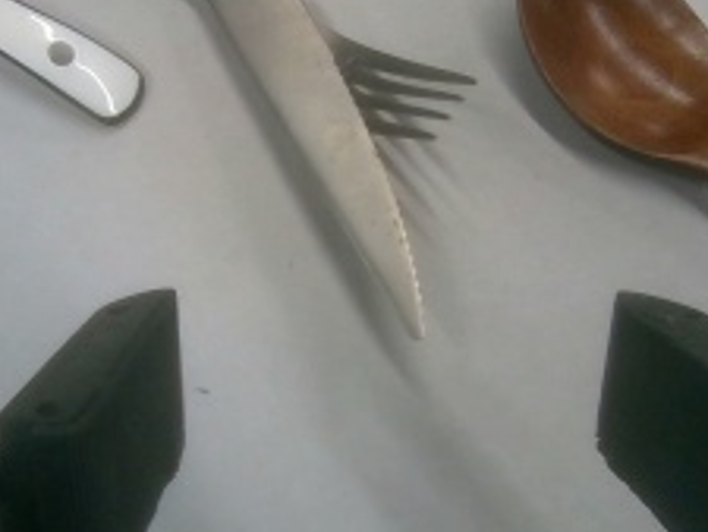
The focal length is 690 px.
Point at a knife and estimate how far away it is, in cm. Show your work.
Position in the image: (262, 11)
Edge pixels: (288, 124), (347, 88)
Span in pixels = √((347 - 288)² + (124 - 88)²) = 69 px
Actual span ≈ 1.6 cm
Distance = focal length · actual span / span in pixels = 690 · 1.6 / 69 = 16.0 cm
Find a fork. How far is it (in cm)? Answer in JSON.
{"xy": [372, 70], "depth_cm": 18.0}
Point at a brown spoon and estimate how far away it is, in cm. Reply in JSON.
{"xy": [624, 51], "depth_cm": 16.1}
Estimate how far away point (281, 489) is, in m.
0.160
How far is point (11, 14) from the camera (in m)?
0.172
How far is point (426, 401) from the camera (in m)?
0.163
